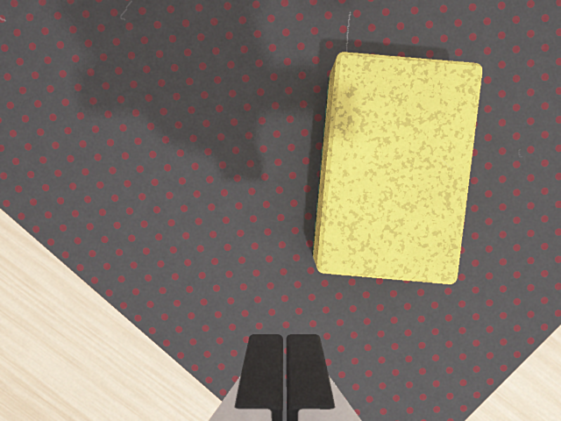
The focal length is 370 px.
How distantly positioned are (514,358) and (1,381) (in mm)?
312

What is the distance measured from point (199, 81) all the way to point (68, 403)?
8.30 inches

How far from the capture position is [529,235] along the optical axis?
0.708 feet

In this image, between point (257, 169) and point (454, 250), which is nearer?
point (454, 250)

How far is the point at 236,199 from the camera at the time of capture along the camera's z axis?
216mm

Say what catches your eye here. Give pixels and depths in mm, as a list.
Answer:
- sponge (395,167): 179 mm

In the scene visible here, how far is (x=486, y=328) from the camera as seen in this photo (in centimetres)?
22.0

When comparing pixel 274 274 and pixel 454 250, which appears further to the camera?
pixel 274 274

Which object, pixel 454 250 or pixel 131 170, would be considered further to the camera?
pixel 131 170

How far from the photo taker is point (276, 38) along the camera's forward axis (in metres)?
0.210

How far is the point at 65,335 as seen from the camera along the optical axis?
0.225 meters

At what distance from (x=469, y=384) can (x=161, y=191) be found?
216 mm

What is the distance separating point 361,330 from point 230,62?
17.4cm

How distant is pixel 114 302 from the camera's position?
0.222 metres

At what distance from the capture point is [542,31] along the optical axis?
207 mm

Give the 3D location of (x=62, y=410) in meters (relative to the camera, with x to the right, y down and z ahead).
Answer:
(-0.134, 0.123, 0.228)

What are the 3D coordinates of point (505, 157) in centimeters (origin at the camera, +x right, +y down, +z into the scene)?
(12.9, -3.0, 21.3)

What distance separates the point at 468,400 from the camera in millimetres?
223
